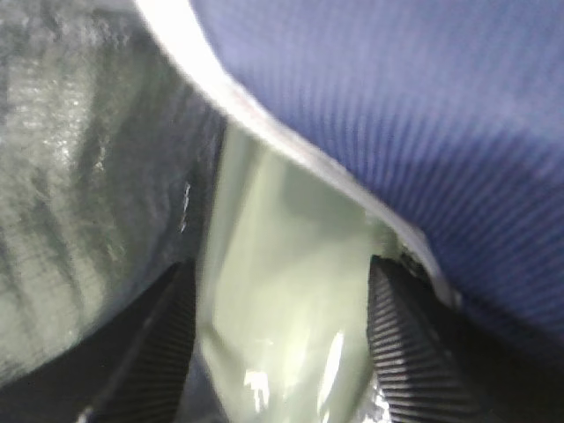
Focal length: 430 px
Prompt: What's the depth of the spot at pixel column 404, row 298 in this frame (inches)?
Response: 3.6

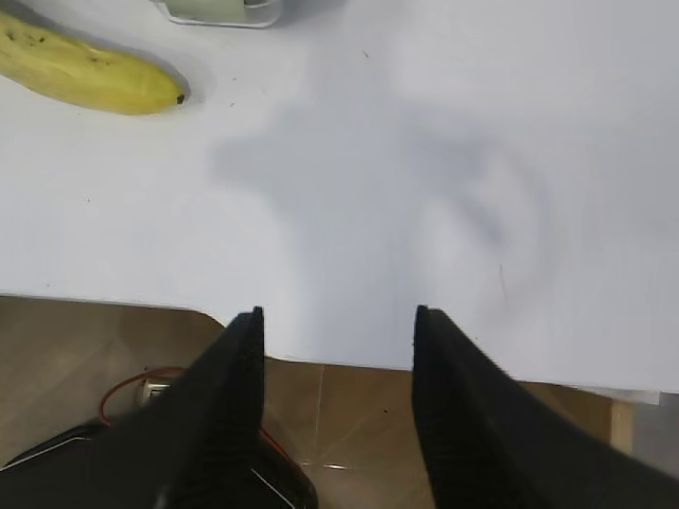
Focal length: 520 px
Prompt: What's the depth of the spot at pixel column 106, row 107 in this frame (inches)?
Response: 12.5

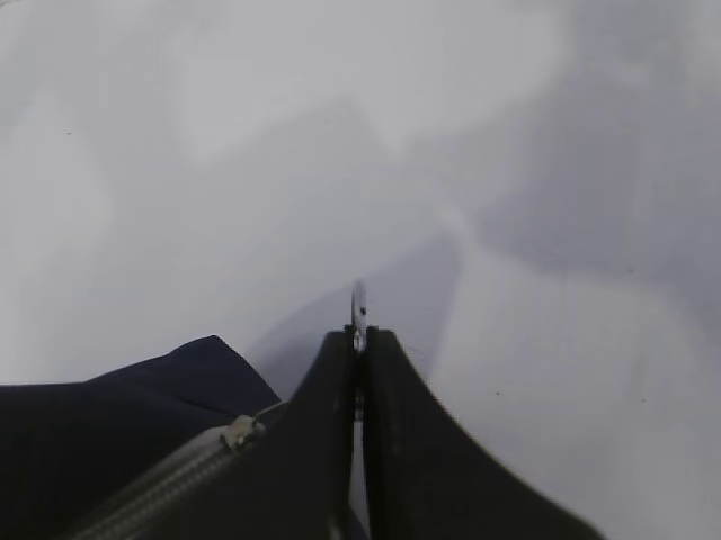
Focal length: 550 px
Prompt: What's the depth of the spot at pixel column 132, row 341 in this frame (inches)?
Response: 13.3

